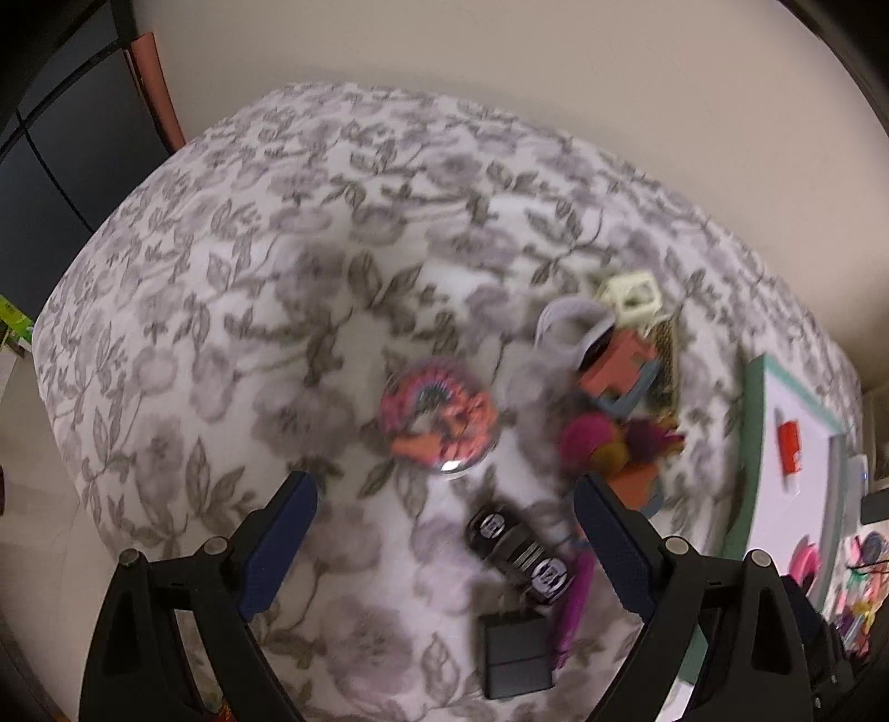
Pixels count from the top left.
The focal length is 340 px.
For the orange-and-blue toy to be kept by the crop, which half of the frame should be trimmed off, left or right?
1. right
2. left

2. left

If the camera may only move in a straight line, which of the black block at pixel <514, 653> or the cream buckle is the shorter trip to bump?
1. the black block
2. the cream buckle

1. the black block

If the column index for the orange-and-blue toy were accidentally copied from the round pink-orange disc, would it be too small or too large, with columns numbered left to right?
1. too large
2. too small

2. too small

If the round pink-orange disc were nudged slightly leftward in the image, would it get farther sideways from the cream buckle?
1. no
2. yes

2. yes

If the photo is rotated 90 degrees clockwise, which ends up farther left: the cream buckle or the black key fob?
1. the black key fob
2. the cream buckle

1. the black key fob

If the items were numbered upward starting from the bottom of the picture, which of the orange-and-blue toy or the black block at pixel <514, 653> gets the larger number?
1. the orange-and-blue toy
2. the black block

1. the orange-and-blue toy

